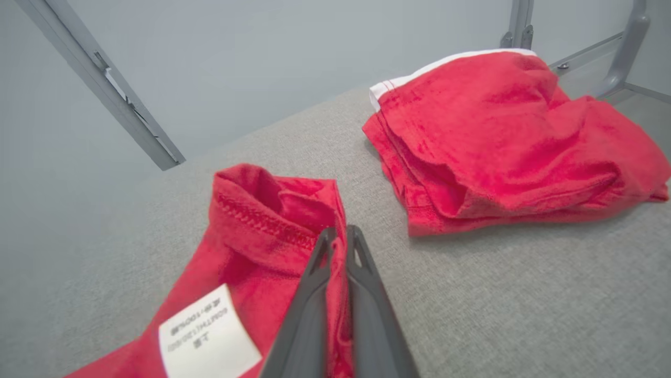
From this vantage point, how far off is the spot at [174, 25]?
0.488 m
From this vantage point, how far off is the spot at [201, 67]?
0.545 m
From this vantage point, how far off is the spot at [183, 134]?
0.610 m
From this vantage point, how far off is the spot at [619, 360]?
0.098 m
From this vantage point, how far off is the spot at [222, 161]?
0.306 m
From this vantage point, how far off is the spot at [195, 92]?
0.568 m
